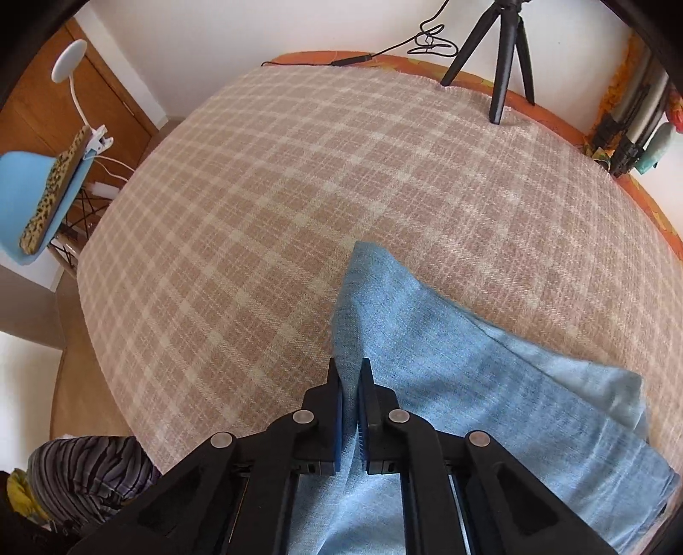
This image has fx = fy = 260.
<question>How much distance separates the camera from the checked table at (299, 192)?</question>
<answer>Around 22 cm.</answer>
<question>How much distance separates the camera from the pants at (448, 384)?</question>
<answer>Around 15 cm.</answer>
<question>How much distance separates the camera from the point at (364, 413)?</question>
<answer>Around 8 cm.</answer>
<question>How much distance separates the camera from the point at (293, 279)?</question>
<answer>Around 20 cm.</answer>
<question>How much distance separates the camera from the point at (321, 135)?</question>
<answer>Around 24 cm.</answer>
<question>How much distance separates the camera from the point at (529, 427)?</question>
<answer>Around 14 cm.</answer>
